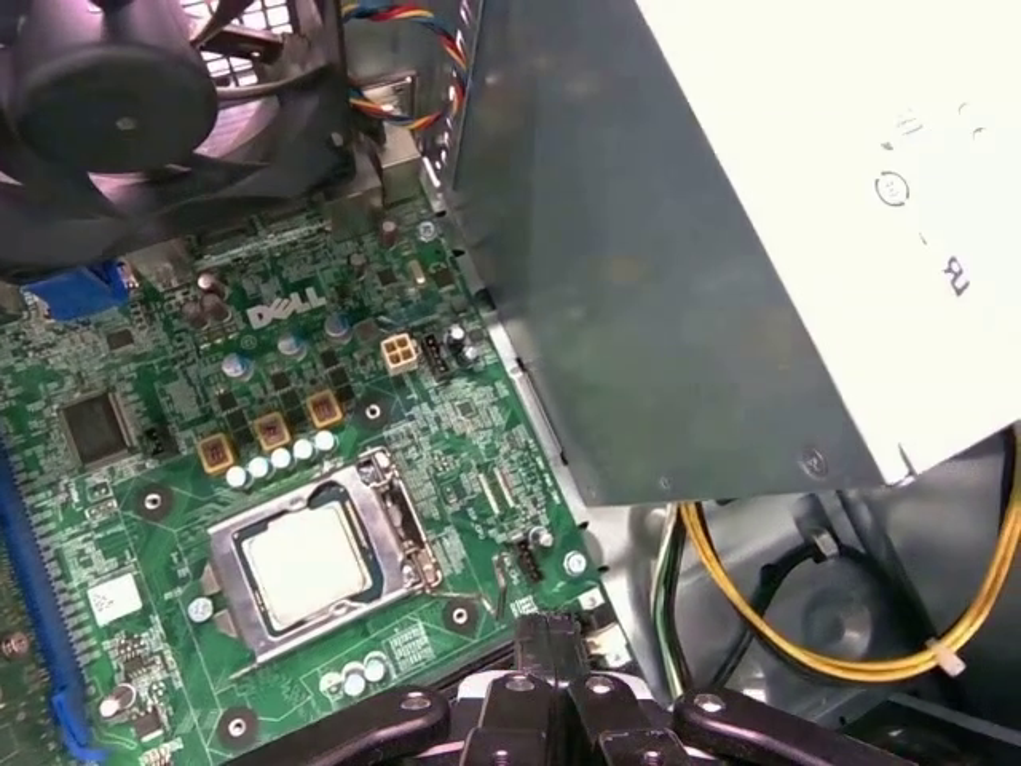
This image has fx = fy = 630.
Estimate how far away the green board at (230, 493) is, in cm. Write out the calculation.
True span ≈ 15.8 cm
Edge pixels: (53, 564), (510, 381)
Span in the image = sqrt((510 - 53)^2 + (564 - 381)^2) = 492 px
Depth = focal length * true span / span in the image = 630 * 15.8 / 492 = 20.2 cm
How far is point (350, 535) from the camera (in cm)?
20.5
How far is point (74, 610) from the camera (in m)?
0.192
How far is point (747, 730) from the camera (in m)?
0.092
